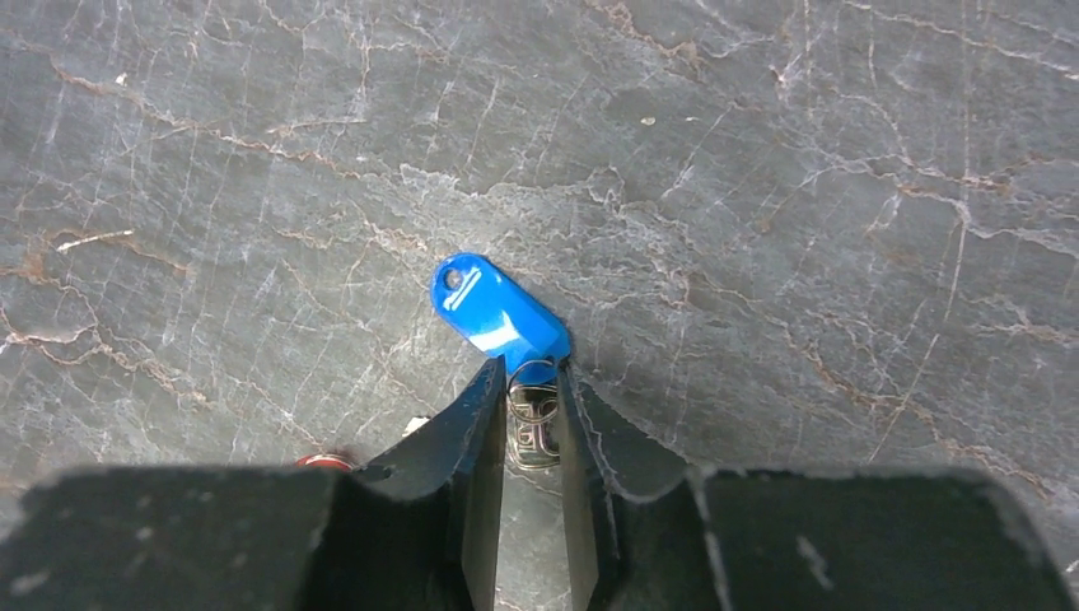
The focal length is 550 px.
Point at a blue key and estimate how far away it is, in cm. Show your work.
Location: (481, 302)
Endpoints: (476, 346), (522, 289)
Size in the image = sqrt((522 - 476)^2 + (346 - 289)^2) = 73 px
Physical size ≈ 2.2 cm
Distance = focal length * physical size / size in the image = 550 * 2.2 / 73 = 16.6 cm
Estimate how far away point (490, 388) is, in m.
0.117
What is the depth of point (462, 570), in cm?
6.4
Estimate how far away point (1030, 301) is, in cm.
13.8
